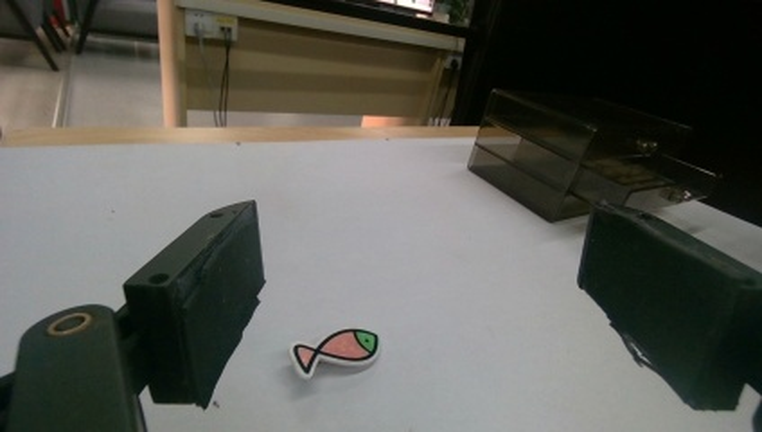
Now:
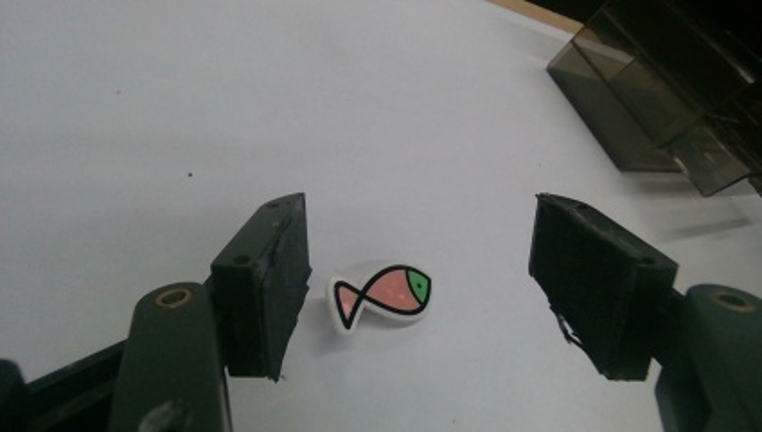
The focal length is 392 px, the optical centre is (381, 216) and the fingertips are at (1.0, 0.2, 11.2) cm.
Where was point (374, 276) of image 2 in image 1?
[327, 338]
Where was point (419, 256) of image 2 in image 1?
[365, 321]
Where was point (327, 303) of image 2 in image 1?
[292, 363]
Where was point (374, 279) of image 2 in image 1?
[327, 340]
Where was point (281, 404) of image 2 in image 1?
out of view
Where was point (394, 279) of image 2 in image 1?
[344, 339]
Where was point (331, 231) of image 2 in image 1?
[292, 318]
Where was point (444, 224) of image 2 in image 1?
[386, 296]
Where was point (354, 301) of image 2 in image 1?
[311, 355]
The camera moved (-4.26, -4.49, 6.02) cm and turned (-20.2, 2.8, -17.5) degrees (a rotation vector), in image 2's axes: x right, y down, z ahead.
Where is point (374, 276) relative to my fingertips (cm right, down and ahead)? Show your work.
Match in image 1: (327, 338)
Lens distortion: small
Without the rotation = (327, 338) rotated by (20.2, -2.8, 17.5) degrees = (297, 175)
Parallax in y = 175 - 276 = -101 px
Pixels from centre = 175 - 216 = -41 px
Depth = (focal length × move down - pixels from centre × move ahead) / parallax = (392 × (-4.49) - (-41) × 6.02) / (-101) = (-1760.08 - (-246.82)) / (-101) = -1513.26 / (-101) = 15.0 cm
Right of the camera = (x - centre x) × depth / focal length = (374 - 381) × 15.0 / 392 = -0.3 cm
Down from the camera = (y - centre y) × depth / focal length = (276 - 216) × 15.0 / 392 = 2.3 cm
From the fingertips = (right, down, depth) - fingertips = (-0.3, 2.3, 15.0) - (1.0, 0.2, 11.2) = (-1.3, 2.1, 3.8) cm
Between the fingers? no
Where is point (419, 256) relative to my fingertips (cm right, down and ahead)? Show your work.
Match in image 1: (365, 321)
Lens distortion: small
Without the rotation = (365, 321) rotated by (20.2, -2.8, 17.5) degrees = (337, 170)
Parallax in y = 170 - 256 = -86 px
Pixels from centre = 170 - 216 = -46 px
Depth = (focal length × move down - pixels from centre × move ahead) / parallax = (392 × (-4.49) - (-46) × 6.02) / (-86) = (-1760.08 - (-276.92)) / (-86) = -1483.16 / (-86) = 17.2 cm
Right of the camera = (x - centre x) × depth / focal length = (419 - 381) × 17.2 / 392 = 1.7 cm
Down from the camera = (y - centre y) × depth / focal length = (256 - 216) × 17.2 / 392 = 1.8 cm
From the fingertips = (right, down, depth) - fingertips = (1.7, 1.8, 17.2) - (1.0, 0.2, 11.2) = (0.7, 1.6, 6.0) cm
Between the fingers? no
